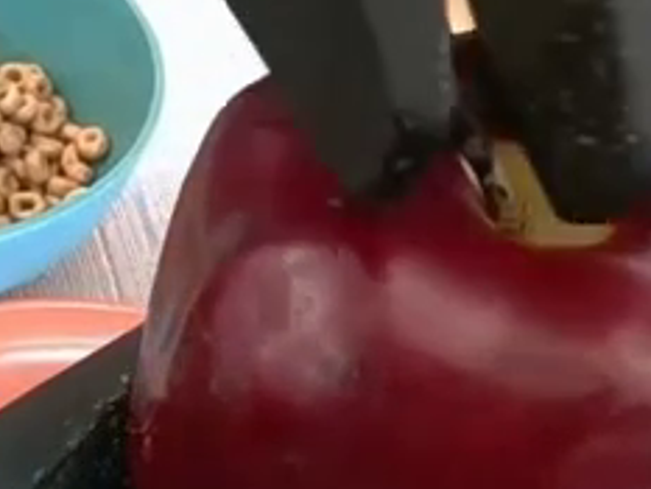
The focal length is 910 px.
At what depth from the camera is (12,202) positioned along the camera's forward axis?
0.911 feet

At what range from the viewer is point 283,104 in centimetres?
8.6

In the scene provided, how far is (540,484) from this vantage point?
7.0 centimetres

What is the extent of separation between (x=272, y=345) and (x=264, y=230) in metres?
0.01

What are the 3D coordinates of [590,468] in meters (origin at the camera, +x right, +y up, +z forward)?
(0.020, -0.017, 0.069)

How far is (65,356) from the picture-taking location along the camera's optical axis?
0.27 meters

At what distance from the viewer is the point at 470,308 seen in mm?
72

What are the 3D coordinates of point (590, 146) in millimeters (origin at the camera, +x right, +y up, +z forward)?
(22, 8, 74)

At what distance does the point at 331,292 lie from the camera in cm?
7.4

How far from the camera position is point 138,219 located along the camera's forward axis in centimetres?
33.9

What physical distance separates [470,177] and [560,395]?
20 millimetres

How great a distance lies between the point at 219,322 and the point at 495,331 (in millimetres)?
23

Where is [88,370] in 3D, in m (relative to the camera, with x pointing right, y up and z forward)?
(-0.023, -0.012, 0.088)

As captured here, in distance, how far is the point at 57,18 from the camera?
0.31 metres

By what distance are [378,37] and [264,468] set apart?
37mm

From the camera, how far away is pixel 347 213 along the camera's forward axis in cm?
7.6

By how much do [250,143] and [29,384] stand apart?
19.9 cm

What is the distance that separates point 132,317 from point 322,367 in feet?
0.67
